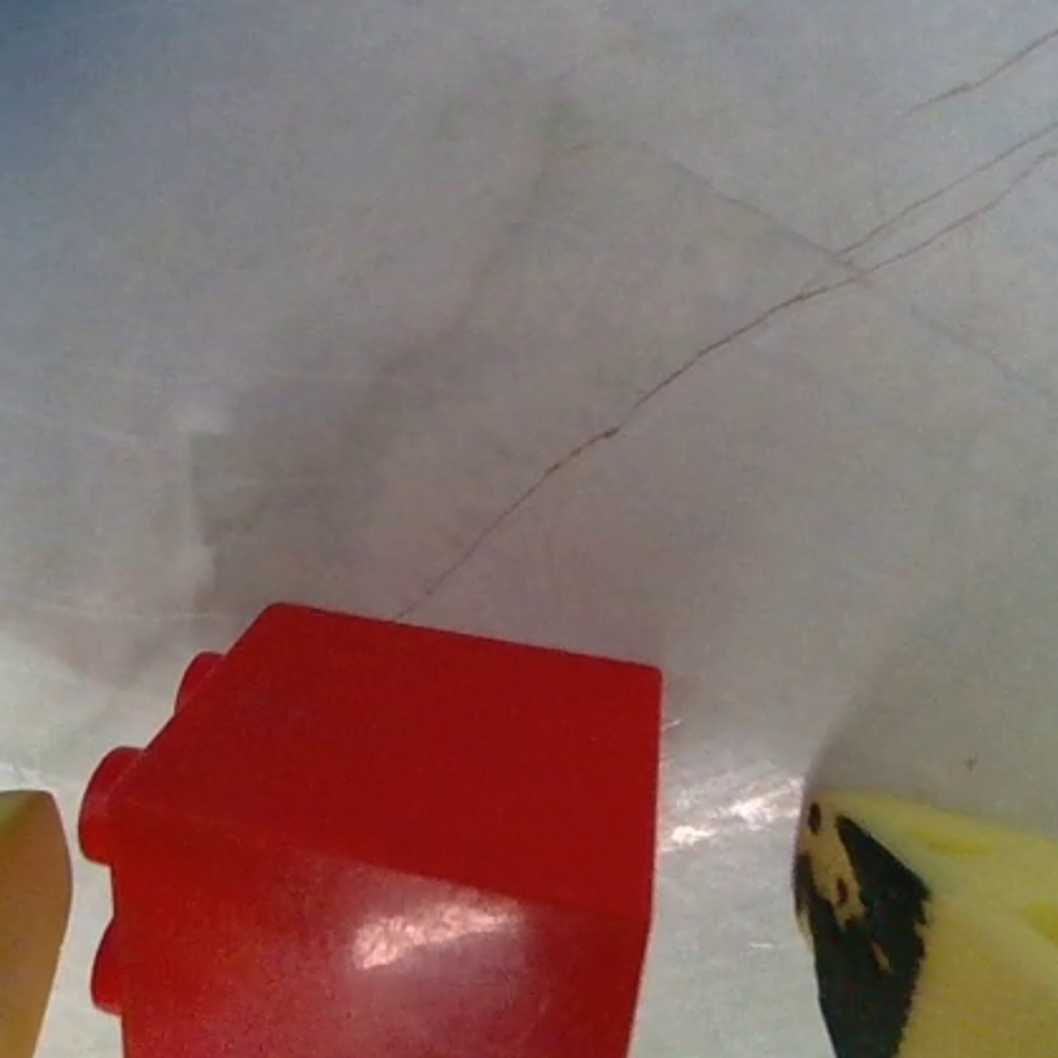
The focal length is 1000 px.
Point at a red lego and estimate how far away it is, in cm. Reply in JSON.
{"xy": [380, 844], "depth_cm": 6.8}
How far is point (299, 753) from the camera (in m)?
0.076
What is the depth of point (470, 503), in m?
0.090
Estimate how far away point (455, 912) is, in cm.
6.6
